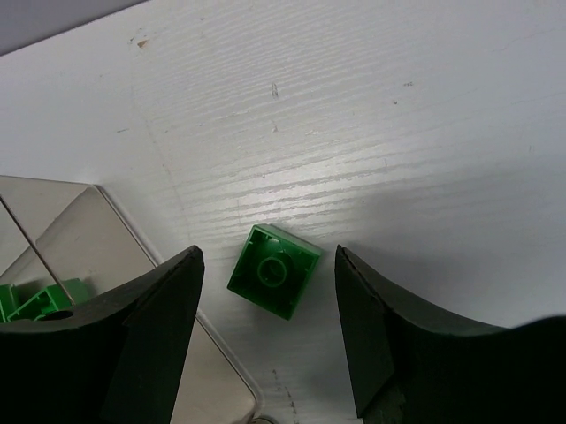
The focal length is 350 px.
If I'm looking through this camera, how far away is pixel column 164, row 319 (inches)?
Depth: 4.1 inches.
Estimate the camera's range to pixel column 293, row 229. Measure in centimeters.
Its depth is about 17.1 centimeters.
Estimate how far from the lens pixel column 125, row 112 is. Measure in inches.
Looks like 7.5 inches.
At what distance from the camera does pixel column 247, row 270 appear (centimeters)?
Depth: 15.7 centimeters.
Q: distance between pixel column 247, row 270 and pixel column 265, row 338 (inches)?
1.7 inches
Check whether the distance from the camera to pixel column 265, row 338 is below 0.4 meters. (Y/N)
Y.
